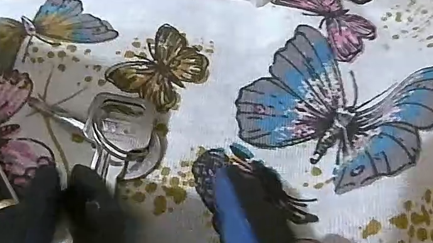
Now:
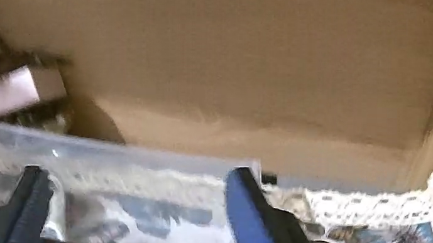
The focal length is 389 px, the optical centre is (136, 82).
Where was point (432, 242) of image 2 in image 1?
out of view
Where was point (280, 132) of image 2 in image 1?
out of view
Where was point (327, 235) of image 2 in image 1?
out of view
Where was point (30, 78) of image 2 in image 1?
out of view
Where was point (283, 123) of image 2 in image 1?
out of view
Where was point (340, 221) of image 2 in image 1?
out of view
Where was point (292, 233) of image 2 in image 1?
on the gripper
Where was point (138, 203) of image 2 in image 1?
out of view
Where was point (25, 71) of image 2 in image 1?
out of view
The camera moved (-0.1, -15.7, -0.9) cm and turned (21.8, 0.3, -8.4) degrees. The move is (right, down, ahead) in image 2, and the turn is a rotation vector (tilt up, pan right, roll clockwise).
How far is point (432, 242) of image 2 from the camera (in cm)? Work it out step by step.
In image 1: out of view, so can't triangulate
Depth by eye ≈ 26.5 cm
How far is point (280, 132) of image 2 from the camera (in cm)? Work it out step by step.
In image 1: out of view, so can't triangulate
Depth by eye ≈ 40.8 cm
